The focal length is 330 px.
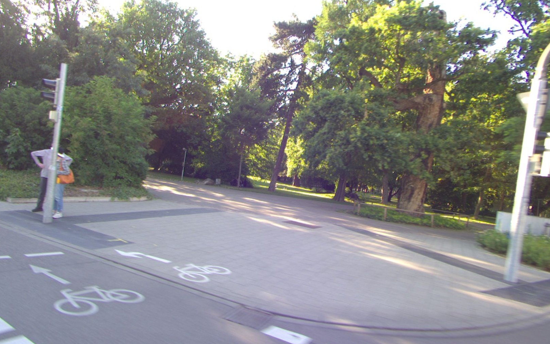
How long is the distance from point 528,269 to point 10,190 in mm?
14419

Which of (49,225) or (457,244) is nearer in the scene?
(49,225)

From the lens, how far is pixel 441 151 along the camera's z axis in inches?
712

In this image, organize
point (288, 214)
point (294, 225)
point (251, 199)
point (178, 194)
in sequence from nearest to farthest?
point (294, 225) → point (288, 214) → point (178, 194) → point (251, 199)

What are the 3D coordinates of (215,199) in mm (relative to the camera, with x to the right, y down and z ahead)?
(-3230, 1414, 18105)

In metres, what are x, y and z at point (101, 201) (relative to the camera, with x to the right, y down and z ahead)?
(-5.82, 0.95, 11.28)

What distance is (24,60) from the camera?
16173 mm

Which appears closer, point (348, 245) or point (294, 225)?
point (348, 245)

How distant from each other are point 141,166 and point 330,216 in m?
8.96

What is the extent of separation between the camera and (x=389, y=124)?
1696cm

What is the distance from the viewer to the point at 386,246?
9407 mm

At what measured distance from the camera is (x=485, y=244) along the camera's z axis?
11.4 meters

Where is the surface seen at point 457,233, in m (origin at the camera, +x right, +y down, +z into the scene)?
(9.17, 2.99, 16.59)

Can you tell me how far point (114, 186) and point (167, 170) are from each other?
4133 centimetres

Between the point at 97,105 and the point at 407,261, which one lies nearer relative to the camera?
the point at 407,261

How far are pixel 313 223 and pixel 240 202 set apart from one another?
6282 millimetres

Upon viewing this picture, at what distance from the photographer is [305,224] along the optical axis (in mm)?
12227

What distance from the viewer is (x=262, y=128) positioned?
30373 mm

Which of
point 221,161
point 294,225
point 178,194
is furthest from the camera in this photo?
point 221,161

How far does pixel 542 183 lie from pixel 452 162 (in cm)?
3190

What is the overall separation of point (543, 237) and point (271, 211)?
10.4m

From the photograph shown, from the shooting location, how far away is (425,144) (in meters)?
17.5

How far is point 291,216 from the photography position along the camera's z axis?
1409 cm
